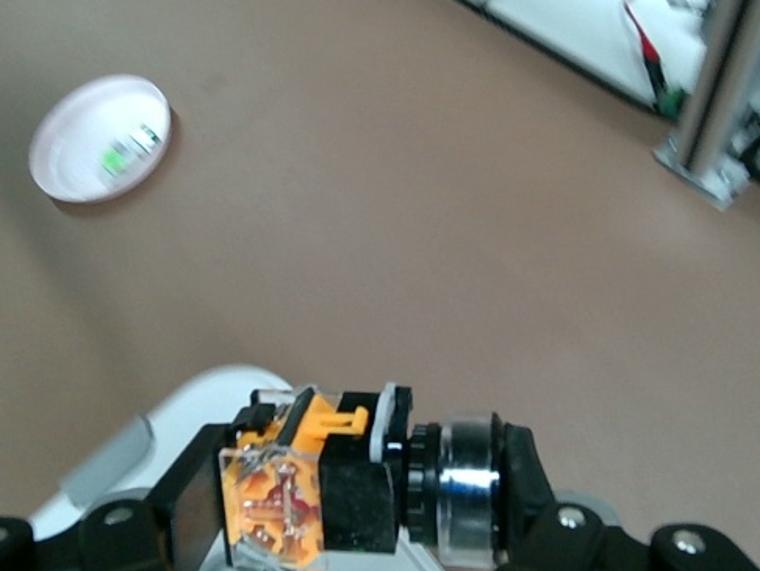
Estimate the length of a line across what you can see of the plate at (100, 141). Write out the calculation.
Physical span ≈ 18.5 cm
Edges: (38, 182), (164, 98)
Apparent span = sqrt((164 - 38)^2 + (182 - 98)^2) = 151 px
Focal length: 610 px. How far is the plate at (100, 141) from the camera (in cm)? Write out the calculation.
Distance from the camera = focal length * physical span / apparent span = 610 * 18.5 / 151 = 74.7 cm
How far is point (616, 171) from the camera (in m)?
0.605
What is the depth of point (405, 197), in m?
0.639
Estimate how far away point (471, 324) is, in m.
0.559
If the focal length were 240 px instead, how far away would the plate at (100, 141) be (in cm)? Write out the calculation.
Distance from the camera = focal length * physical span / apparent span = 240 * 18.5 / 151 = 29.4 cm
